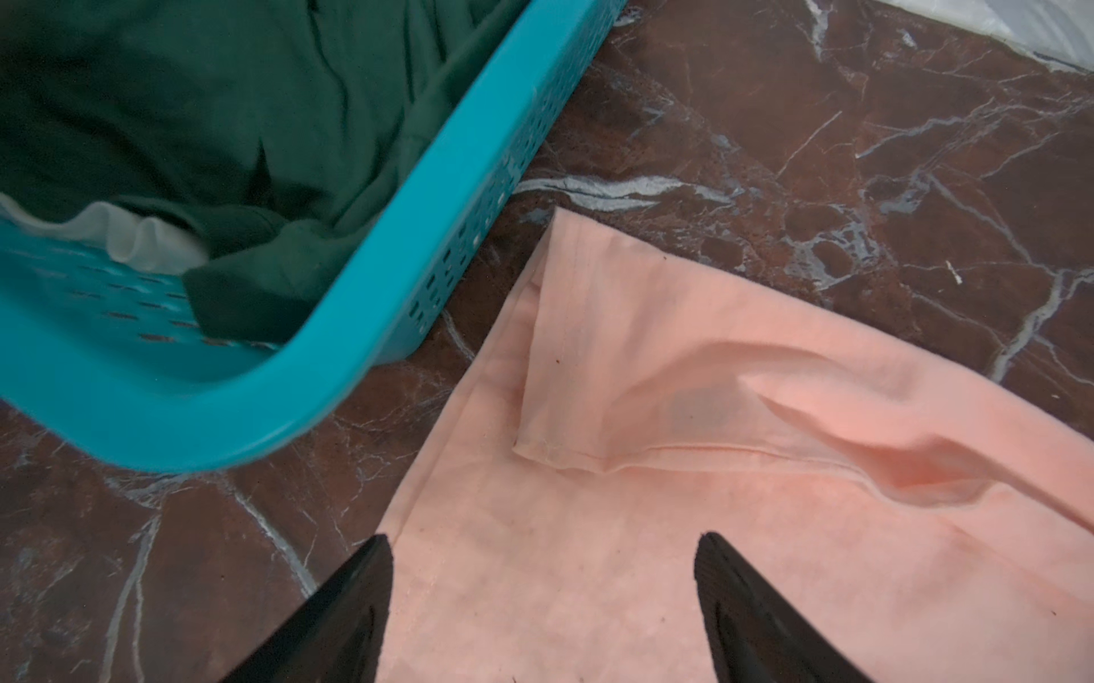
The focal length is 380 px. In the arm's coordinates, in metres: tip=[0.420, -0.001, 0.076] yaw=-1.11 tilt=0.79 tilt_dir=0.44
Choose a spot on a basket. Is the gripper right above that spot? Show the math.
Basket: at (414, 236)
Spot straight below the gripper: (538, 528)
Offset right in the image: about -0.025 m
Offset up in the image: about 0.059 m
Image right, in the arm's axes = (cos(yaw), sin(yaw)) = (cos(-1.11), sin(-1.11)) = (0.445, -0.896)
Image up, in the arm's axes = (-sin(yaw), cos(yaw)) = (0.896, 0.445)
Move = offset right * image right + offset up * image up = -0.025 * (0.445, -0.896) + 0.059 * (0.896, 0.445) = (0.042, 0.049) m
Target = tip + move = (0.420, -0.001) + (0.042, 0.049) = (0.462, 0.048) m
Length of the move = sqrt(0.042^2 + 0.049^2) = 0.065 m
Lined up (within 0.02 m)? 0.065 >= 0.02, so no
